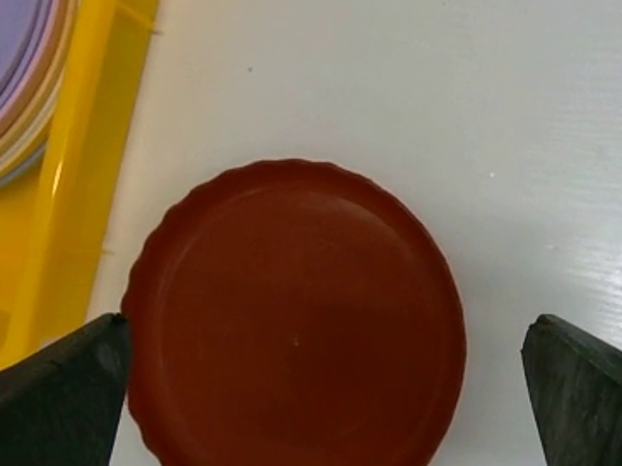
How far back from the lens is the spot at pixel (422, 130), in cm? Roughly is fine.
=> ~32 cm
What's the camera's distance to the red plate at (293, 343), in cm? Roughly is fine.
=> ~33 cm
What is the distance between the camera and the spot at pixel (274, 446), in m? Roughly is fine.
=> ~0.33 m
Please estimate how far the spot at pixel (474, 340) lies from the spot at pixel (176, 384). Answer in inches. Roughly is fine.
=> ~6 in
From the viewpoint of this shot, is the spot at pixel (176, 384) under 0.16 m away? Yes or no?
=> no
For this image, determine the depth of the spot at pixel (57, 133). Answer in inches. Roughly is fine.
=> ~12 in
